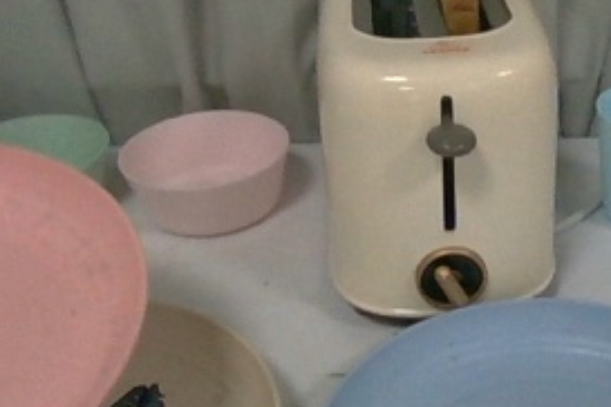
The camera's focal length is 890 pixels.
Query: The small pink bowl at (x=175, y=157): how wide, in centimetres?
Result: ~11.2 centimetres
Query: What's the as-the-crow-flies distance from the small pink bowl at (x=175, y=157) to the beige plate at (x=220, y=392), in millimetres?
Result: ~260 millimetres
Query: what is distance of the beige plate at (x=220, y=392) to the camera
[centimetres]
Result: ~45.9 centimetres
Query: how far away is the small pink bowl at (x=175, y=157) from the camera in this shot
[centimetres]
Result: ~67.0 centimetres
